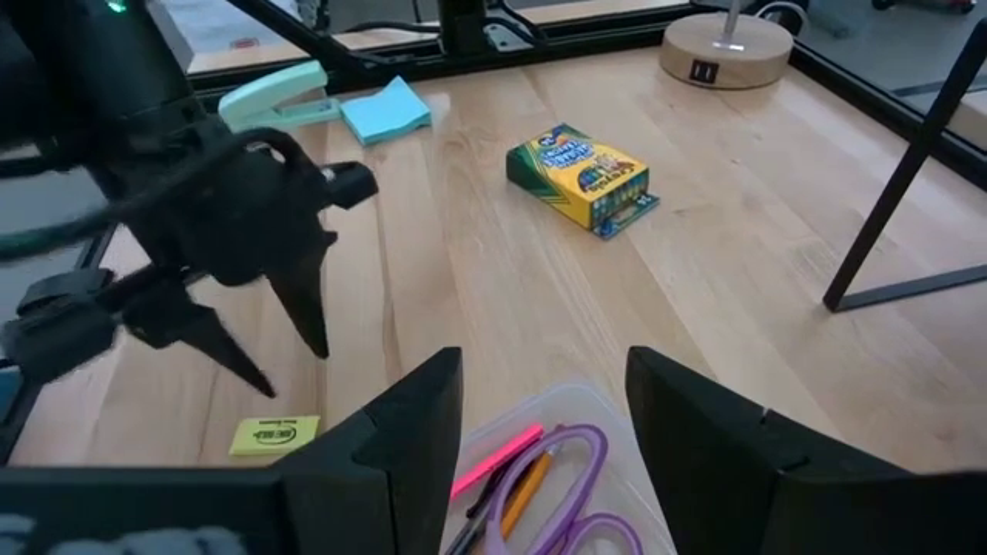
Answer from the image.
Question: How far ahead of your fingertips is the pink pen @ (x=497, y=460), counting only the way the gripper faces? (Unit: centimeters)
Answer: about 11.5 centimeters

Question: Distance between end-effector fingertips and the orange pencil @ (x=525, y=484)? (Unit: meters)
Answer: about 0.171 meters

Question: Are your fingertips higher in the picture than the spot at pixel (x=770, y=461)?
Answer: yes

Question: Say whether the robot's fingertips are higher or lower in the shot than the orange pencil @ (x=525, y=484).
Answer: higher

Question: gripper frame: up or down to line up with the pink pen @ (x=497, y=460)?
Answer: down

